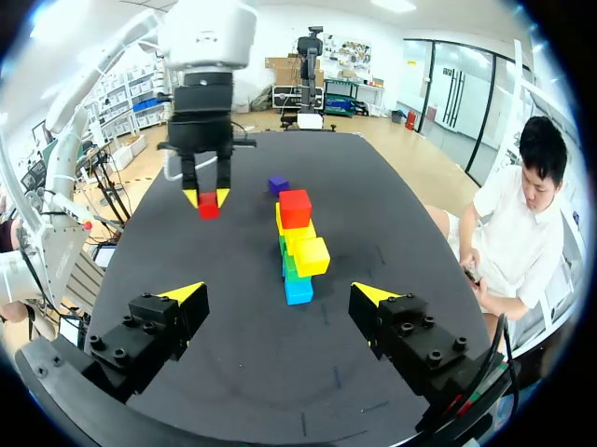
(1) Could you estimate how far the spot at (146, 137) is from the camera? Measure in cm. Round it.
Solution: approximately 294 cm
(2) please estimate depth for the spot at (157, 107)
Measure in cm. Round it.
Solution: approximately 314 cm
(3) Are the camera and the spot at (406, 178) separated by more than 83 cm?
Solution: yes
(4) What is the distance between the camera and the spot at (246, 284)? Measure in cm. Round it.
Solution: approximately 26 cm
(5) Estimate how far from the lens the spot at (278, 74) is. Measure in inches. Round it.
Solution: approximately 124 in
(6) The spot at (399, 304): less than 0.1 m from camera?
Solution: yes
